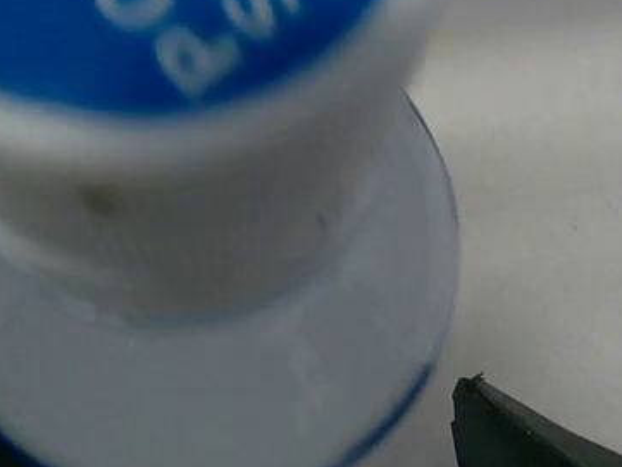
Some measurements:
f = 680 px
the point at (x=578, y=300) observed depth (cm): 24.9
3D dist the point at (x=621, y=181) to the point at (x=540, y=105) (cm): 4.3
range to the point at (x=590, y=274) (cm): 25.3
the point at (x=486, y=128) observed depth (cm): 26.9
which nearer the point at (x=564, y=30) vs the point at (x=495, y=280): point at (x=495, y=280)
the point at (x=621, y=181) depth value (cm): 26.7
